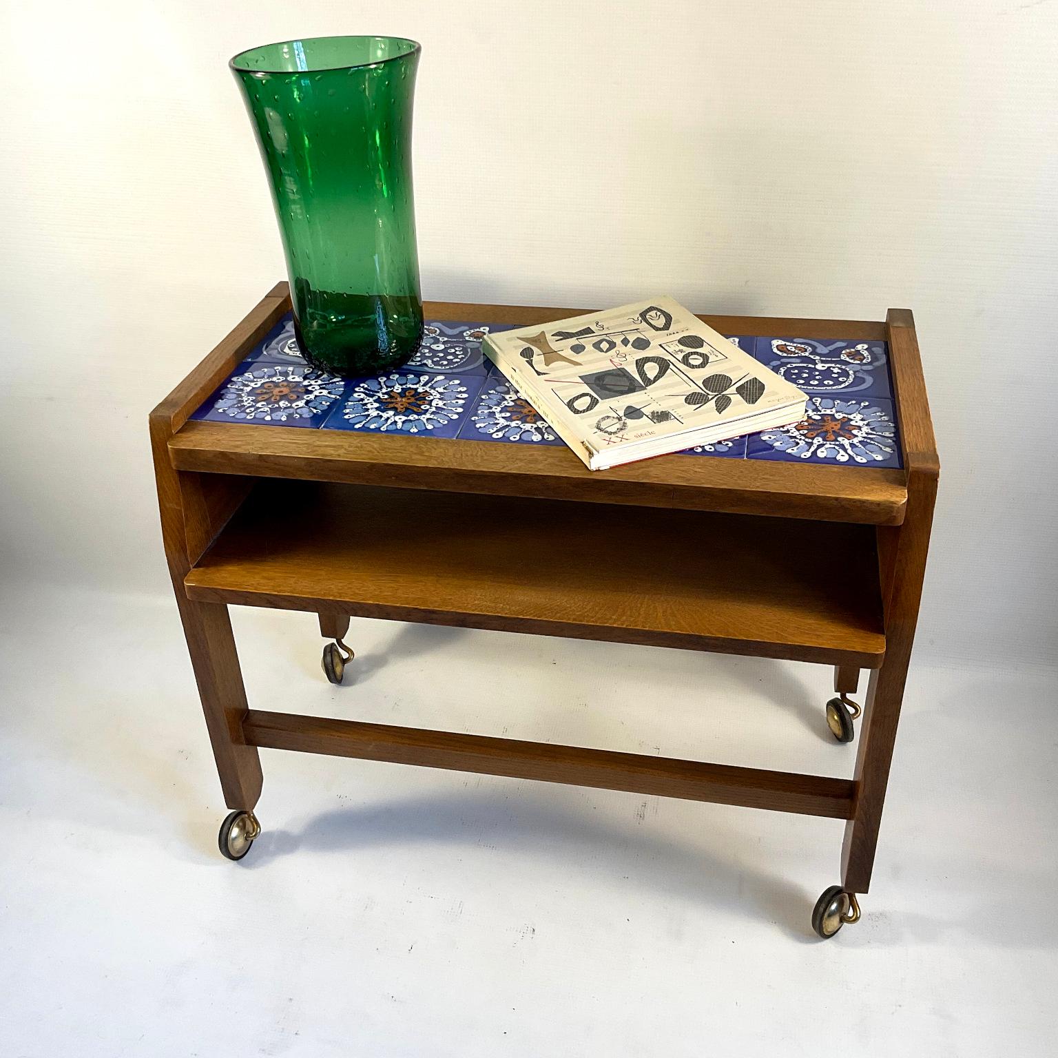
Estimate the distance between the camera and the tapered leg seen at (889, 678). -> 1.42 meters
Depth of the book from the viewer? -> 1.47 meters
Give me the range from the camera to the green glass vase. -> 1.45 meters
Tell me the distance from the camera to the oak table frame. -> 1.44 meters
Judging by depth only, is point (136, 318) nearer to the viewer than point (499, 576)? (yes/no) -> no
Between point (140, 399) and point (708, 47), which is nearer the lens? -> point (708, 47)
